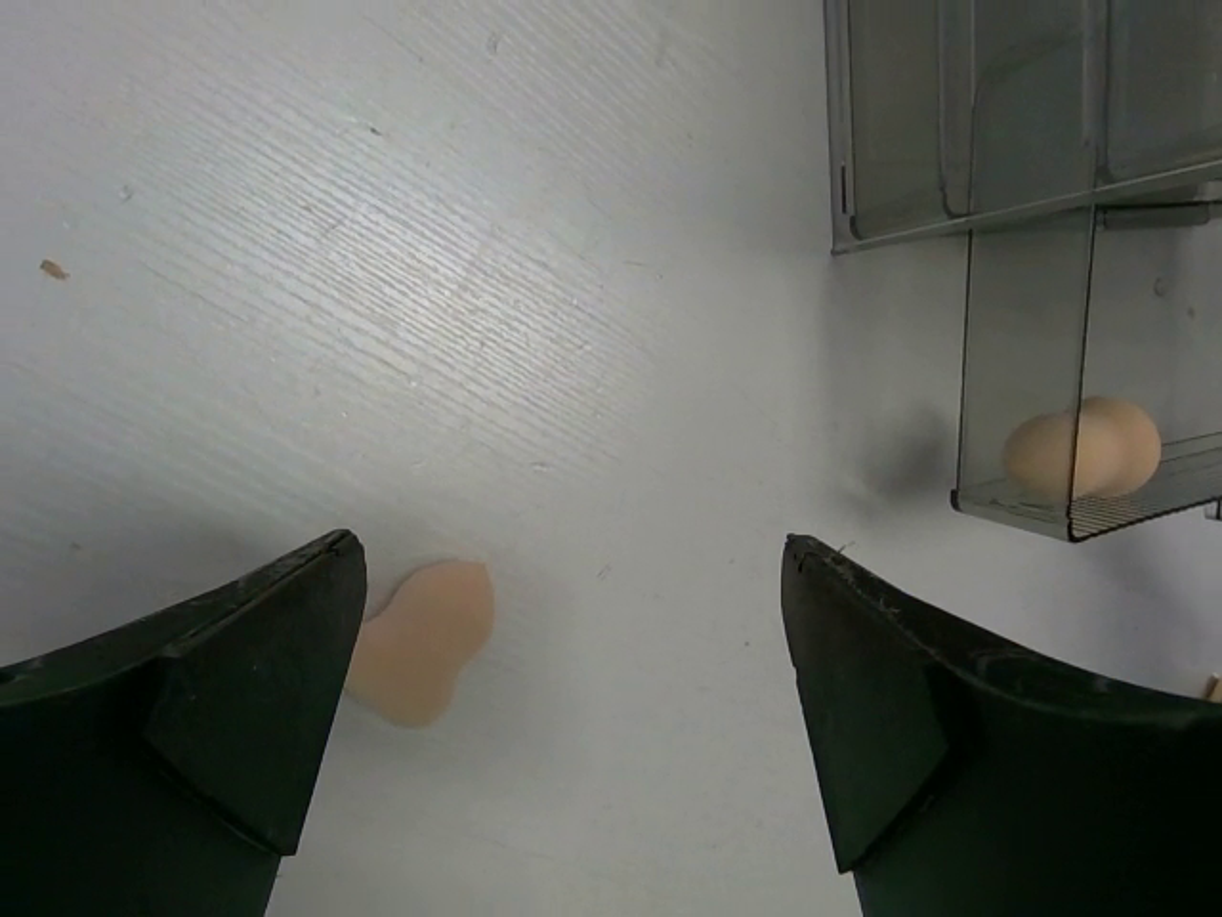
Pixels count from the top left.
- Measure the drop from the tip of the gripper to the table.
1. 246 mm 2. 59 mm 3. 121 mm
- 3
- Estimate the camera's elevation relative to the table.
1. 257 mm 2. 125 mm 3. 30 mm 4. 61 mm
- 1
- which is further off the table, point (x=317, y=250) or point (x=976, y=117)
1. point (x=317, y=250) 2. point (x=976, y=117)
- 2
